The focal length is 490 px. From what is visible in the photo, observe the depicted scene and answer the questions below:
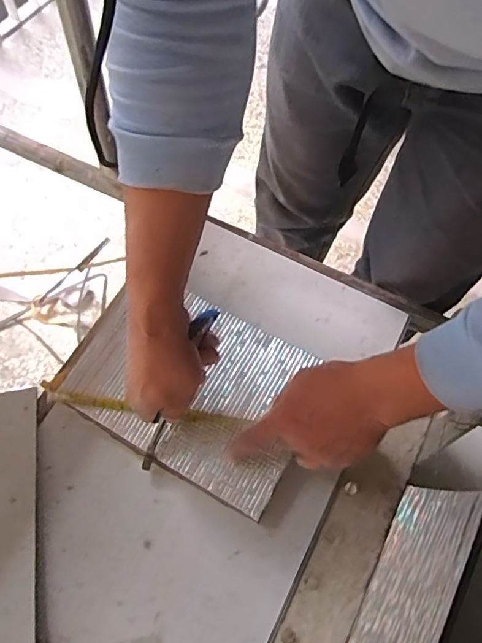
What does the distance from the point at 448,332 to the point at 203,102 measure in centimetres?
23.5

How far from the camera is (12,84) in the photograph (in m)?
1.469

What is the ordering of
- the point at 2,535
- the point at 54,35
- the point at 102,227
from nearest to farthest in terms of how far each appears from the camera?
the point at 2,535 → the point at 102,227 → the point at 54,35

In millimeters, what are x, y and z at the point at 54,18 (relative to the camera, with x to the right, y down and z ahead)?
(-620, -1005, 1628)

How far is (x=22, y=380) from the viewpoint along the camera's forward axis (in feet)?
3.486

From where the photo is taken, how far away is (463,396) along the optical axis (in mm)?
344

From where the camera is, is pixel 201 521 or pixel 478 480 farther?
pixel 478 480

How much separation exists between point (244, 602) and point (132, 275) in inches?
12.95

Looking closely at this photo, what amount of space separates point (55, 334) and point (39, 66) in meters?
0.945

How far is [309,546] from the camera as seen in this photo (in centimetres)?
48.9

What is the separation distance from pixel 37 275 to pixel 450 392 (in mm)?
1056

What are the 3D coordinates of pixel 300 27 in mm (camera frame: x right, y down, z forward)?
(58, -285, 475)

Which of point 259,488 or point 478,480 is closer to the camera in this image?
point 259,488

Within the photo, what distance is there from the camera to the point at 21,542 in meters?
0.476

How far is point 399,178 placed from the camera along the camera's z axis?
0.544 m

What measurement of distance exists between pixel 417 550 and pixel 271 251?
0.575 m

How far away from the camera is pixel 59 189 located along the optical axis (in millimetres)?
1293

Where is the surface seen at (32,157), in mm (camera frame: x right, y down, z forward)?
(-302, -236, 709)

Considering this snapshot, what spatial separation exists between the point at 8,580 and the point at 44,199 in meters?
1.044

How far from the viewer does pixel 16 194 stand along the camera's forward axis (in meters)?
1.290

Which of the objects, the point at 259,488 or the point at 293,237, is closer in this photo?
the point at 259,488

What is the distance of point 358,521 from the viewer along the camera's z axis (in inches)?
19.71

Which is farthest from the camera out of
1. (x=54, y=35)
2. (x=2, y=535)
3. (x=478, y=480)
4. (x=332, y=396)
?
(x=54, y=35)
